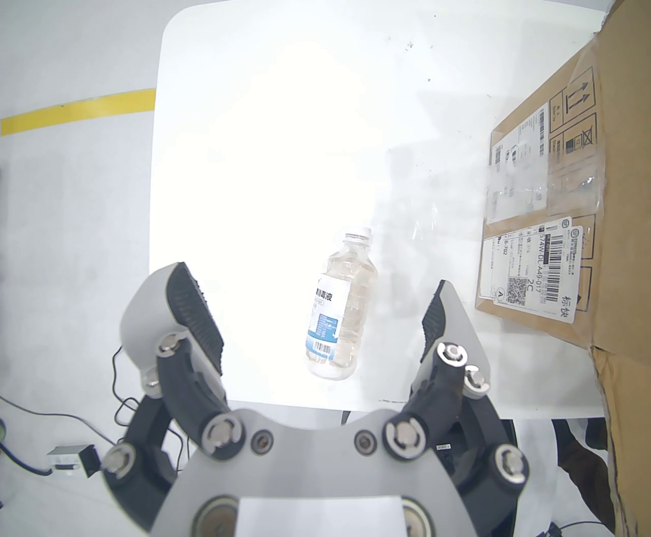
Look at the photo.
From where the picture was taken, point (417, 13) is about 31.4 cm away.
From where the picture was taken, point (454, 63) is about 31.3 cm away.
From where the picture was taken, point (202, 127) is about 35.1 cm away.
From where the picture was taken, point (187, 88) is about 35.1 cm away.
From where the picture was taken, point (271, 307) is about 34.8 cm away.
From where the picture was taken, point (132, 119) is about 100.7 cm away.
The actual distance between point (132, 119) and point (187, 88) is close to 97.6 cm.
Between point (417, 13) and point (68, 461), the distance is 189.6 cm.
